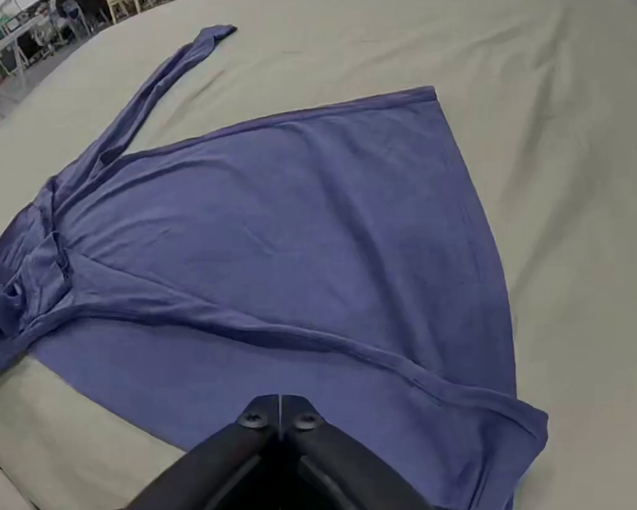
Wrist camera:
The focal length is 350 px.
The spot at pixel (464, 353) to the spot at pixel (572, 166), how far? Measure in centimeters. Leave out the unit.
19.3
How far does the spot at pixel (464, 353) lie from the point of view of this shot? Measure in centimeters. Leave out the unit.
18.9
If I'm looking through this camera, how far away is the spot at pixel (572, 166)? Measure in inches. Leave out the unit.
9.7
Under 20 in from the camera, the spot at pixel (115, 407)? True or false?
True
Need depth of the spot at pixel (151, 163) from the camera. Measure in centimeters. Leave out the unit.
35.5
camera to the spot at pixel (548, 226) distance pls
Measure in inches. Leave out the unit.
8.7
